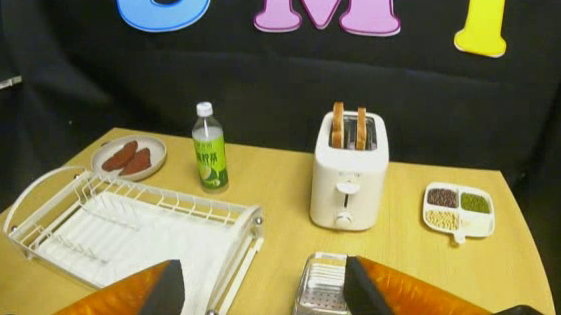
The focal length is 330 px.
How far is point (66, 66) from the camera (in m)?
0.924
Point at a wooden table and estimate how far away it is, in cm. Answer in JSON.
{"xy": [497, 264], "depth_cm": 41.2}
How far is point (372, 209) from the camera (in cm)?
51.3
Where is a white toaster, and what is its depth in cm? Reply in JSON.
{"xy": [350, 177], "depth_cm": 48.4}
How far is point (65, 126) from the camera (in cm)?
102.7
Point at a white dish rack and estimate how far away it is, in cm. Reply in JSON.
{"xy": [131, 233], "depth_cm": 53.4}
